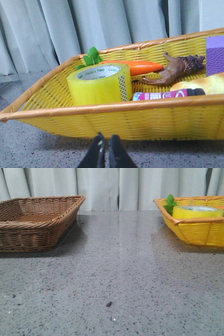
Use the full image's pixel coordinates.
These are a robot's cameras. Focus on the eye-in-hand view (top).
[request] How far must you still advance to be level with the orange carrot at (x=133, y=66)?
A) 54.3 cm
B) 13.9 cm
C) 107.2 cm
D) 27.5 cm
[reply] D
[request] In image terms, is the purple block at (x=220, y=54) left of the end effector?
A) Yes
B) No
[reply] B
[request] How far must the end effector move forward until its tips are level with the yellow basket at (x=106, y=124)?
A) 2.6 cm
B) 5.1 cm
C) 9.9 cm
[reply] C
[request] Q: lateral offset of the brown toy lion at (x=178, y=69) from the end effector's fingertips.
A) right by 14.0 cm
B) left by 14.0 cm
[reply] A
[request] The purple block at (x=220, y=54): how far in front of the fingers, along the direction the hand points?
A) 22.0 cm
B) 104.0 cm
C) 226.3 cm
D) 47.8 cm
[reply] A
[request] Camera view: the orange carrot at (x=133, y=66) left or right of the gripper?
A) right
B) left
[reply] A
